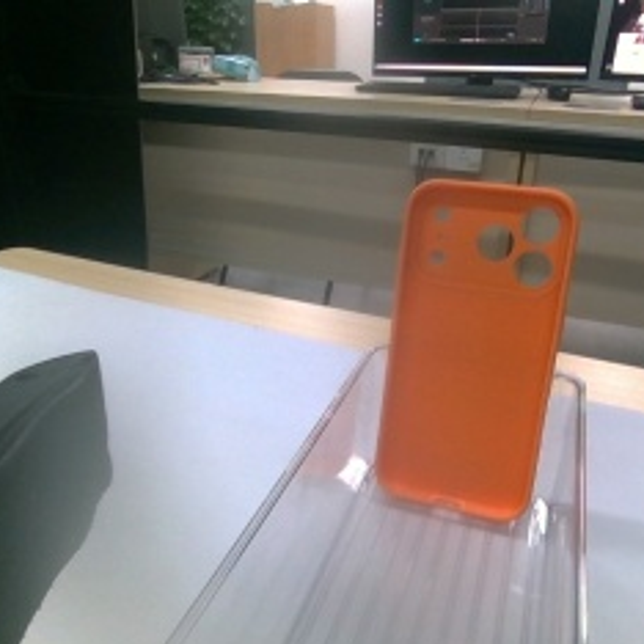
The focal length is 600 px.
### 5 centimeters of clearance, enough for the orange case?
No.

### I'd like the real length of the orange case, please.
Approx. 15.5 centimeters.

